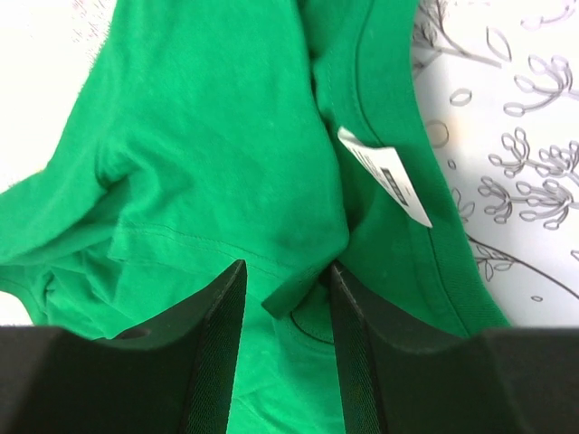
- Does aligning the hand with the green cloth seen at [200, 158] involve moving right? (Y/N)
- N
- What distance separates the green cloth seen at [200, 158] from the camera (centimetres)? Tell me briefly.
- Somewhere near 16.8 centimetres.
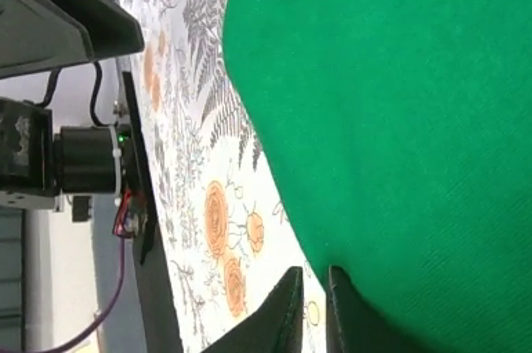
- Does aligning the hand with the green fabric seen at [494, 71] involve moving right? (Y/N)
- Y
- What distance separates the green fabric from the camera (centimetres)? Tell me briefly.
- Somewhere near 9.0 centimetres.
